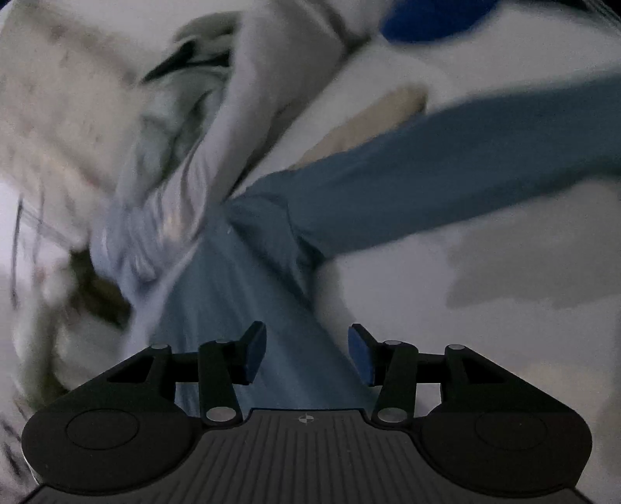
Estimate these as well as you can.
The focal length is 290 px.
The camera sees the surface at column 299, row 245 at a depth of 26.7 cm.
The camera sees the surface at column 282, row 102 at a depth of 58.8 cm.
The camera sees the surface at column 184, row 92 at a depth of 57.0 cm.
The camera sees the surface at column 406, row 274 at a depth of 18.6 cm.
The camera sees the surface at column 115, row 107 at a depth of 97.4 cm.
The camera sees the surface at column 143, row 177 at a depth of 72.7 cm.
